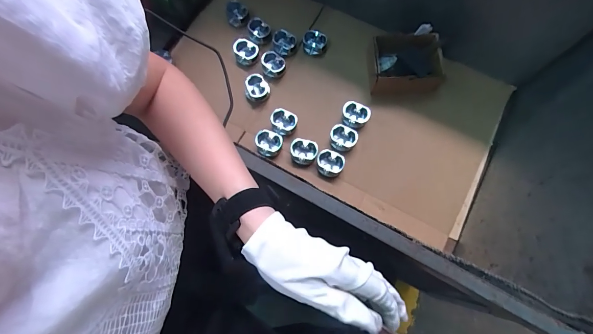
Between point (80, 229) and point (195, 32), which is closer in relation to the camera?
point (80, 229)

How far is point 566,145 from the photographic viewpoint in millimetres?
640

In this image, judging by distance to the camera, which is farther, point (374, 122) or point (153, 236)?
point (374, 122)

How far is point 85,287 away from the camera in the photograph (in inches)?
8.36

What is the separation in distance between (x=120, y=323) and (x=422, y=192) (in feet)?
2.678

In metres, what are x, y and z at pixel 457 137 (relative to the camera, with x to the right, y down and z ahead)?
(0.489, -0.089, 0.953)

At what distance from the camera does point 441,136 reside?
957 mm

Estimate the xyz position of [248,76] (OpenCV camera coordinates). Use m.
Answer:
(-0.146, -0.272, 0.943)

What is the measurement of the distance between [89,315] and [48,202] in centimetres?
9.8

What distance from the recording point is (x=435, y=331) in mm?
995

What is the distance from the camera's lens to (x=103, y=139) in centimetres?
24.2

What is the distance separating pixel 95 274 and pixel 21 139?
0.339 ft

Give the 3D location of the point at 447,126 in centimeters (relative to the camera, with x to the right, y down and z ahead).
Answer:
(46.2, -12.5, 96.2)

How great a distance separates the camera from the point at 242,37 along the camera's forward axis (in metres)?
1.018

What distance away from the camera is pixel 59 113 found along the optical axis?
7.85 inches

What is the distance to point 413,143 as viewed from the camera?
0.947 metres

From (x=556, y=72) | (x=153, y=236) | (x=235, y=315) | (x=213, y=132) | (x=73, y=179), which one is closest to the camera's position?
(x=73, y=179)

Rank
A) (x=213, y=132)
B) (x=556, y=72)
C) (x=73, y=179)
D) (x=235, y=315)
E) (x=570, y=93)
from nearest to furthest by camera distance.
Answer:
(x=73, y=179)
(x=213, y=132)
(x=235, y=315)
(x=570, y=93)
(x=556, y=72)

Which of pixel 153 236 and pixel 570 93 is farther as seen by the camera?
pixel 570 93

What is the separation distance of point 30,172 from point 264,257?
176 mm

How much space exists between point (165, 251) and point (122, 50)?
195 mm

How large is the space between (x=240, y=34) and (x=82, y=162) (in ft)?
2.967

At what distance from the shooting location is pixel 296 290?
0.260m
